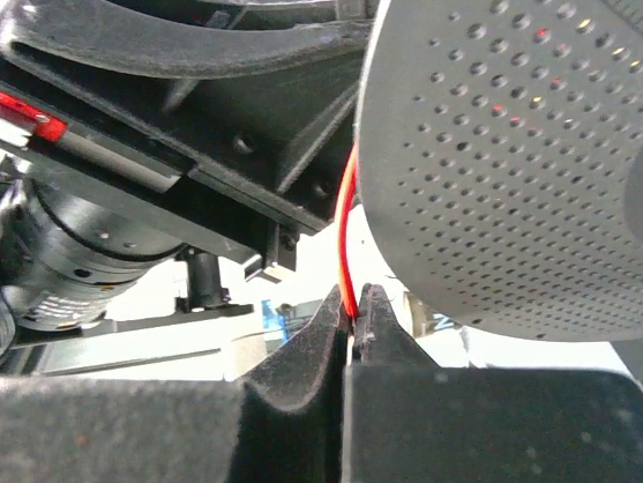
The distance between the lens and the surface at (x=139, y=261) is 189 mm.
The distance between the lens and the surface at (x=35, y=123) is 128 mm.
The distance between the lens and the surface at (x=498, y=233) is 110 mm.
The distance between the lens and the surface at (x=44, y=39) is 116 mm.
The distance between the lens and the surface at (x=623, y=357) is 350 mm.
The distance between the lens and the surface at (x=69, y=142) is 133 mm.
